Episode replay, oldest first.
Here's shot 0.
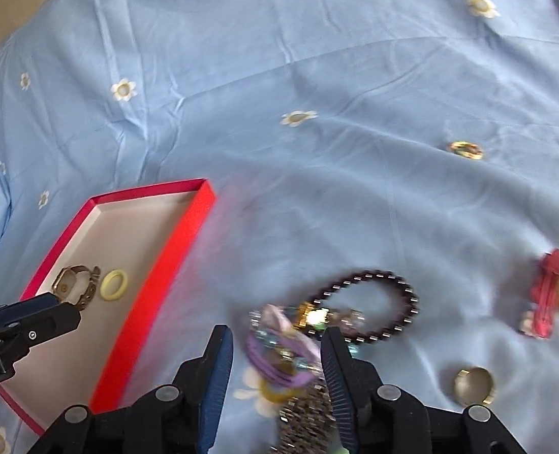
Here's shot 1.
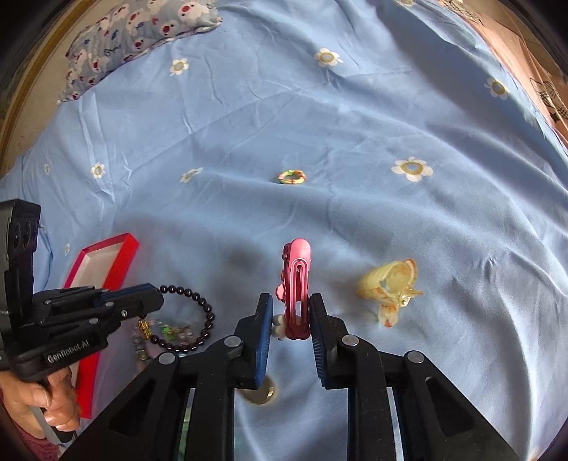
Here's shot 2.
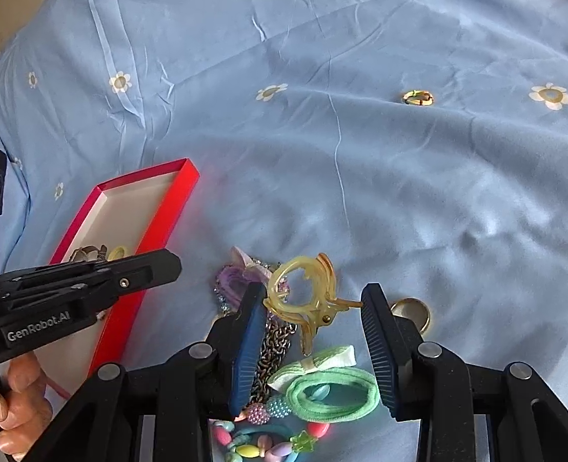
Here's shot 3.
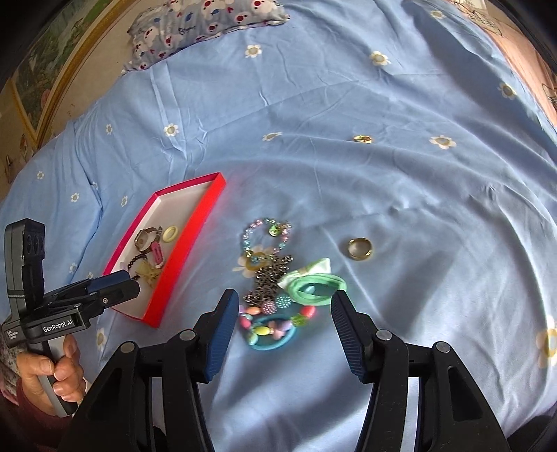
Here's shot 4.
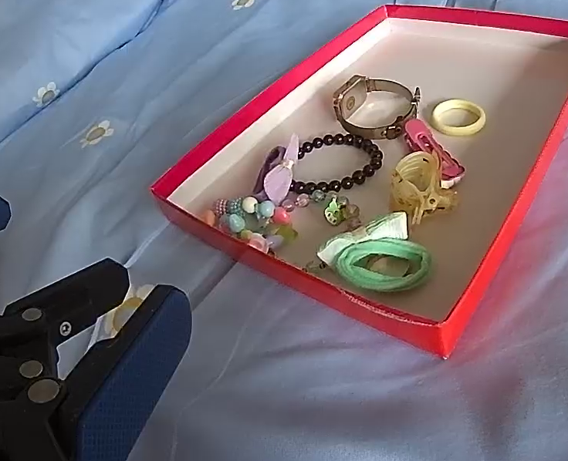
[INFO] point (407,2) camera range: 487 millimeters.
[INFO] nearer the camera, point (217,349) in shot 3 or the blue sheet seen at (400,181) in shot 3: Point (217,349) in shot 3.
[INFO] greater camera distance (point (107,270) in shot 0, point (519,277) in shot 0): Point (107,270) in shot 0.
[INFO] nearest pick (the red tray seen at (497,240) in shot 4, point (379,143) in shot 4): The red tray seen at (497,240) in shot 4.
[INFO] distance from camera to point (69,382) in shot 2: 242 millimeters.
